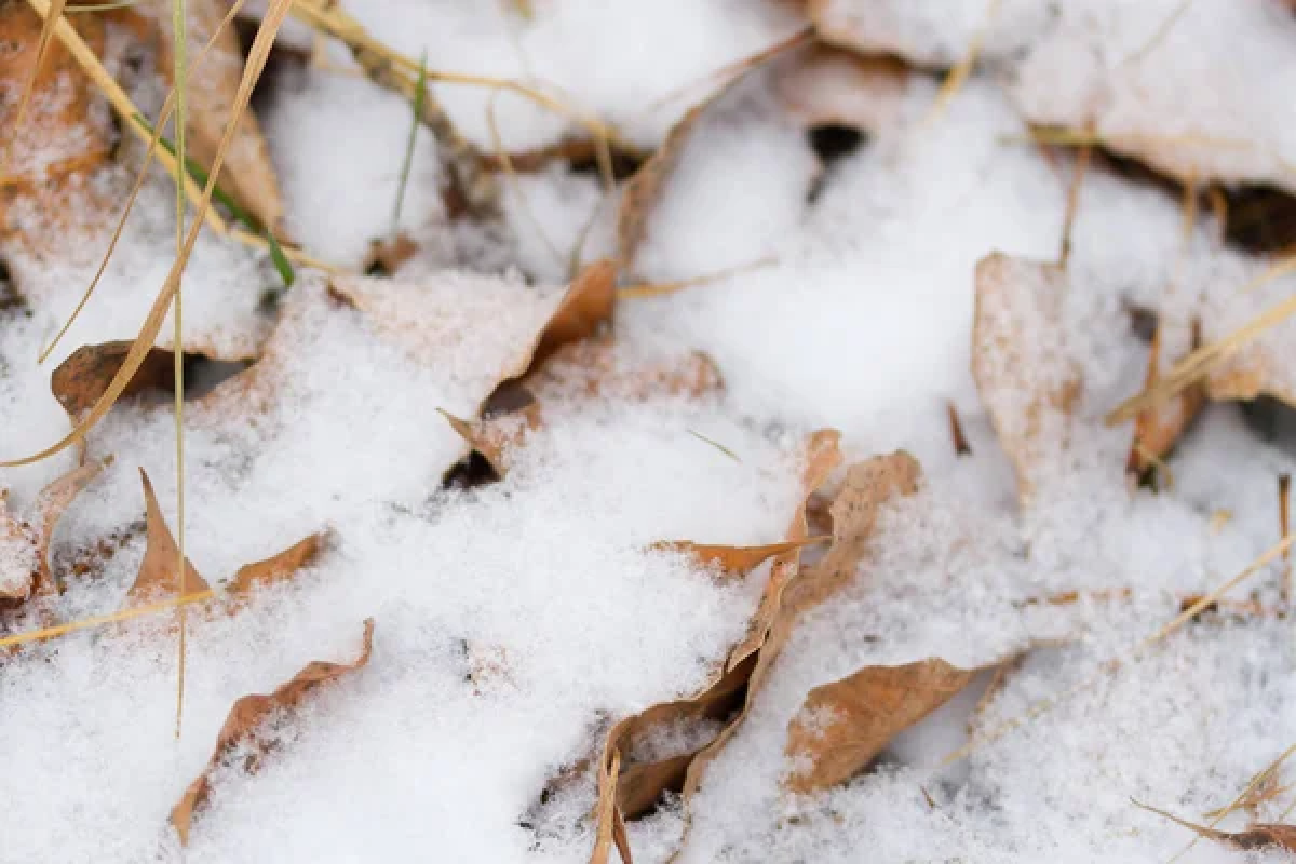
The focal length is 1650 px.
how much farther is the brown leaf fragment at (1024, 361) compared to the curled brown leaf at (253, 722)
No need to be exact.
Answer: 0.04 m
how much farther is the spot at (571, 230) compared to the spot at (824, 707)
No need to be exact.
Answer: 0.05 m
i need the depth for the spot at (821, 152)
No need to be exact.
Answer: 0.34 m
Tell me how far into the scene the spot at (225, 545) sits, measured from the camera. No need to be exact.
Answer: 0.28 m
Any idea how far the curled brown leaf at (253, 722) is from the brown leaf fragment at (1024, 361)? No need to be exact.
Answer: 0.15 m
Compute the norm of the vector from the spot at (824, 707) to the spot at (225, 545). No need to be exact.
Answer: 0.11 m
